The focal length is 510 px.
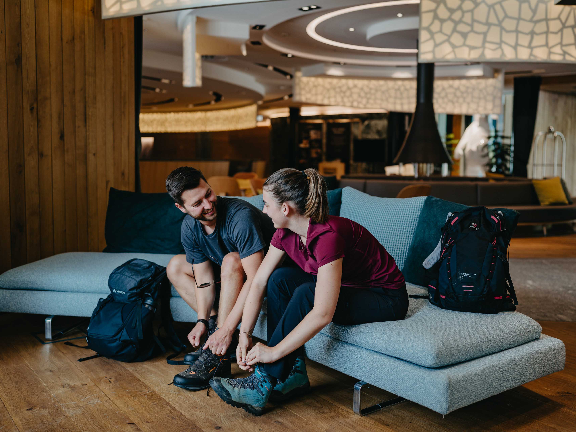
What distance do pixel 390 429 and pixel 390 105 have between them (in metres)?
11.4

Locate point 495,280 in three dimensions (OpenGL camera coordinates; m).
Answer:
(0.90, -0.28, -2.21)

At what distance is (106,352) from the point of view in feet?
8.94

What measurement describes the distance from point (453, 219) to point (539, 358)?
686 mm

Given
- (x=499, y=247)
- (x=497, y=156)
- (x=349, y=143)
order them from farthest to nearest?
(x=349, y=143) > (x=497, y=156) > (x=499, y=247)

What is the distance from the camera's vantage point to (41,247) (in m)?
3.87

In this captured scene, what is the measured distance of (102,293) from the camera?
9.89 feet

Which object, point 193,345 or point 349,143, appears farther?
point 349,143

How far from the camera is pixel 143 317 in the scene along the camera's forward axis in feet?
8.90

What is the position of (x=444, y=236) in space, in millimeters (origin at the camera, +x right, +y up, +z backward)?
(727, -95, -2372)

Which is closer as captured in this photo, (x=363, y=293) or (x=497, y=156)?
(x=363, y=293)

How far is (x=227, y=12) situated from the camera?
644 cm

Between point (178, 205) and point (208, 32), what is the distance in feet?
16.7

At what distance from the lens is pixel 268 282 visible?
7.63 ft

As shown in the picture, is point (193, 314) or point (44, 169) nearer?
point (193, 314)

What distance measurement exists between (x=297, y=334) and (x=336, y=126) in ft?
50.8

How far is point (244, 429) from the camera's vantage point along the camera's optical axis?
201 centimetres

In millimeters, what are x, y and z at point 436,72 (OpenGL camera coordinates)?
(3217, 3099, -11053)

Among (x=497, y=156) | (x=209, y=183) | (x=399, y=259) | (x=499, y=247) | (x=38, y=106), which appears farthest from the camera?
(x=497, y=156)

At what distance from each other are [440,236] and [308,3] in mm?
4516

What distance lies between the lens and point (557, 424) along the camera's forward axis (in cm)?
204

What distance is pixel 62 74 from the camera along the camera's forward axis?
3947mm

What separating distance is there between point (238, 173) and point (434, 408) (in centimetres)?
1060
